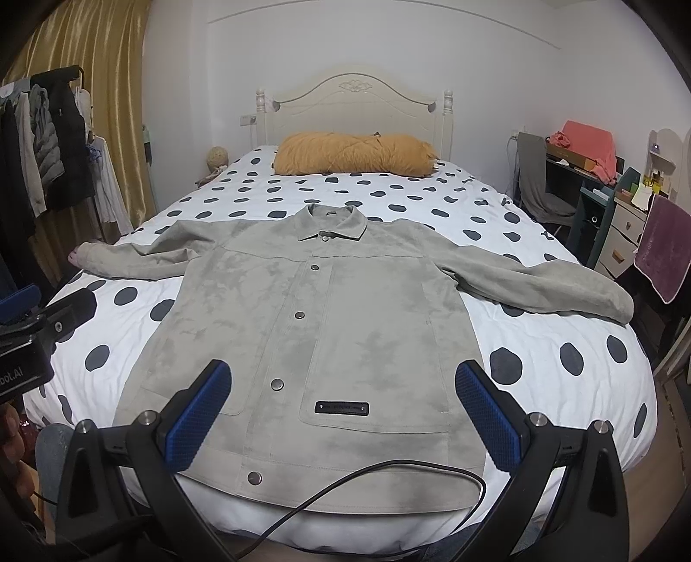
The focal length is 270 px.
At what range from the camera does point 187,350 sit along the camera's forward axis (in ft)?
1.01

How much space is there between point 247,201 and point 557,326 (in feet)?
3.13

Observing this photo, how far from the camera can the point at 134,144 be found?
1304mm

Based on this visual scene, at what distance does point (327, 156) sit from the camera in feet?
3.90

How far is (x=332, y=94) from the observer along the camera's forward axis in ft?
5.07

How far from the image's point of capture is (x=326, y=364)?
306 millimetres

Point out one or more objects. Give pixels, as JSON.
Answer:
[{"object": "black cable", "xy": [399, 462]}]

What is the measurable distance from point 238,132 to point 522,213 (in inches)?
79.33

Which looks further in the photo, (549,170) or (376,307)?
(549,170)

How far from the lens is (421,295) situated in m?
0.42

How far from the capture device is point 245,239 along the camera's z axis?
55.7 centimetres

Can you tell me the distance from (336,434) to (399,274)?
300mm

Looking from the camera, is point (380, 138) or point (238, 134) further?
point (238, 134)

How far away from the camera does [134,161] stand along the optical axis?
136.0cm

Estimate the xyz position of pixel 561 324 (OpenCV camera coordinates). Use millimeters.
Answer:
(392, 69, 354)

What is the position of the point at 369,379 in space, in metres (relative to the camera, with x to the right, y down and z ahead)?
(0.031, 0.106, 0.287)

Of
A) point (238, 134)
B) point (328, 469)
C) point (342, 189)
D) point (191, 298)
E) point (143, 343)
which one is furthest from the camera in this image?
point (238, 134)

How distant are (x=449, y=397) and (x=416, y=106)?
1.96 meters
